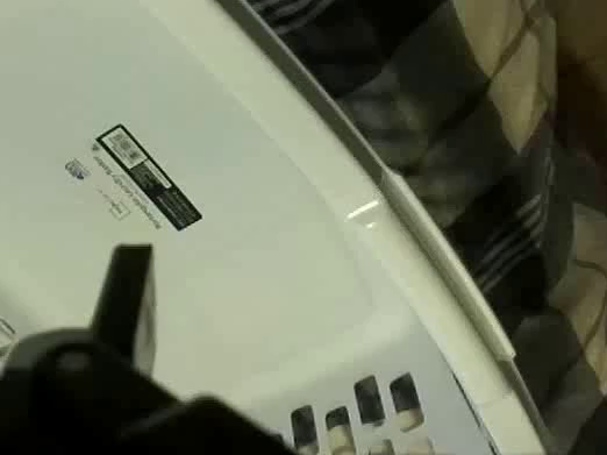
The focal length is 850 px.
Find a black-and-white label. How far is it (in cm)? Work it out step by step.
Position in the image: (116, 141)
Edges: (108, 131), (191, 223)
Size in pixels = sqrt((191 - 108)**2 + (223 - 131)**2) = 124 px
True size ~ 9.8 cm
Distance = focal length * true size / size in pixels = 850 * 9.8 / 124 = 67.2 cm
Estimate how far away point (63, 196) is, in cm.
65.1
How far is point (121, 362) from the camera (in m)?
0.116
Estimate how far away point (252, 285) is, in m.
0.692
